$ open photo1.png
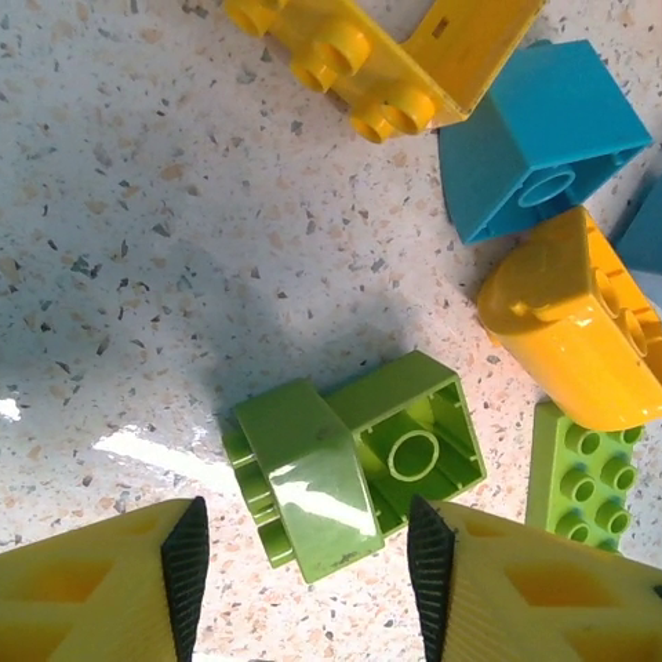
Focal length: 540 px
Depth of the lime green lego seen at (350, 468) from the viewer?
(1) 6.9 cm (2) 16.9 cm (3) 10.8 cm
3
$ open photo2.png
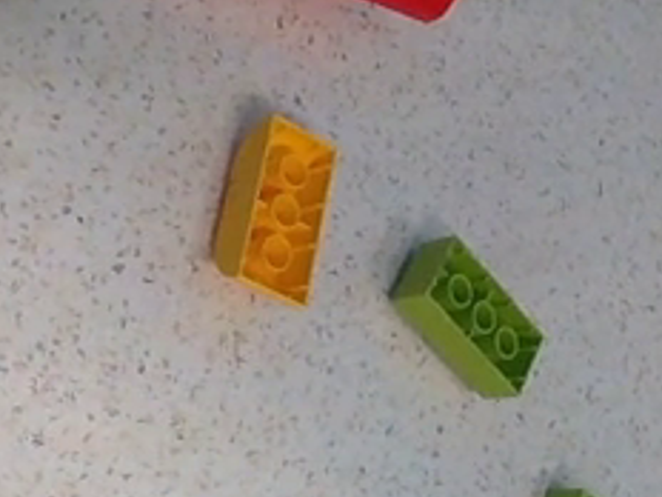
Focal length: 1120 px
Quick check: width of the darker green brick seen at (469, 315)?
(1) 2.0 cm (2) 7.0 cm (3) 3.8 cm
3
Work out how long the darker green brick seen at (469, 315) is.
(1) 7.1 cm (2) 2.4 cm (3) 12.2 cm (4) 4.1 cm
1
